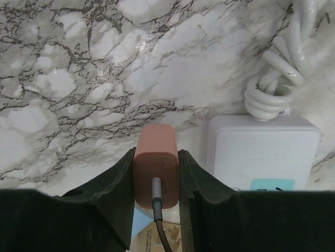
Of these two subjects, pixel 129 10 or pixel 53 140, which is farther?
pixel 53 140

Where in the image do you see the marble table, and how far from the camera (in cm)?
(78,79), 16.0 cm

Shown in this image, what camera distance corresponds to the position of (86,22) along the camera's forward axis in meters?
0.145

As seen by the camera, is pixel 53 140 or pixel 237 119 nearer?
pixel 237 119

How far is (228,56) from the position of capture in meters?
0.155

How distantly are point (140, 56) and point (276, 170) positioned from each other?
136 mm

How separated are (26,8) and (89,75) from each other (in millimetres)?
59

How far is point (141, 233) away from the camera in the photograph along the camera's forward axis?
0.199 m

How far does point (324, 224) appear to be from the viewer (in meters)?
0.031

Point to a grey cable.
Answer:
(159, 220)

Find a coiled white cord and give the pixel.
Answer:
(271,95)

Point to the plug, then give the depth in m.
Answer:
(155, 174), 0.118 m

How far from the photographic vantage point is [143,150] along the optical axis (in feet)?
0.382

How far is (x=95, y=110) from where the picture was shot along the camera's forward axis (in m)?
0.170

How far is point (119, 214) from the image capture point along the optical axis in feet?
0.232

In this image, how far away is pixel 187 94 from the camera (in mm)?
166

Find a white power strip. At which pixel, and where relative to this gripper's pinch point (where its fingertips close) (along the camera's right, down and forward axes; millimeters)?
(262,147), offset (75, -5, 2)

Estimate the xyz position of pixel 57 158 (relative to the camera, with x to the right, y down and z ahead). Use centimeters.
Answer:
(-10.3, 2.7, 18.8)

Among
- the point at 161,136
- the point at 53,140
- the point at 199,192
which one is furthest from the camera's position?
the point at 53,140

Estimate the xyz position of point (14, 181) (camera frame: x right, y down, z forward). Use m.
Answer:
(-0.150, 0.051, 0.197)

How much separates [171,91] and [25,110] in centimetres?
12.3

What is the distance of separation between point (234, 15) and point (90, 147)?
15.8 centimetres
